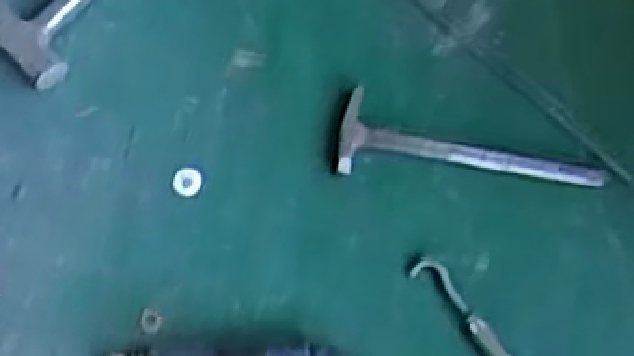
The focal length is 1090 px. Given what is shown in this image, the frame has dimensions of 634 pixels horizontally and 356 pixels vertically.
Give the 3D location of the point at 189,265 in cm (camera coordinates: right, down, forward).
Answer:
(-13.9, 9.6, 118.7)

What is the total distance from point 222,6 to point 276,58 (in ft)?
0.29

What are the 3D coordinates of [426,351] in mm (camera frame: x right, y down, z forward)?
(119, 190, 1183)

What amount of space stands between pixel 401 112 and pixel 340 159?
0.09 metres

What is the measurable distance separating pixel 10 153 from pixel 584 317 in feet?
2.16

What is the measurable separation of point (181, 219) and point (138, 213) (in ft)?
0.15

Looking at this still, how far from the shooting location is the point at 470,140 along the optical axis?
1.22m

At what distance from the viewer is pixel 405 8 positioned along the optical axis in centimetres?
123.9

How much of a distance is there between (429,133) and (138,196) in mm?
330

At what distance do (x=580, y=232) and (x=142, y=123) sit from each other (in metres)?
0.50

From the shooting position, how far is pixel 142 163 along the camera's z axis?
3.946 feet

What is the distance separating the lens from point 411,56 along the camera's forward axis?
1.22m

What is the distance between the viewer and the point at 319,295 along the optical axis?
1207 millimetres

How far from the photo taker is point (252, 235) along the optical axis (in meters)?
1.20

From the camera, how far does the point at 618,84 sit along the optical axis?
1215 millimetres

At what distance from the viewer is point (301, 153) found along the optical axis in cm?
121.5

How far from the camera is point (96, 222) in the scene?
1.19 metres

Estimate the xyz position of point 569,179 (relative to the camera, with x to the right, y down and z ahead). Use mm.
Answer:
(278, 2, 1196)
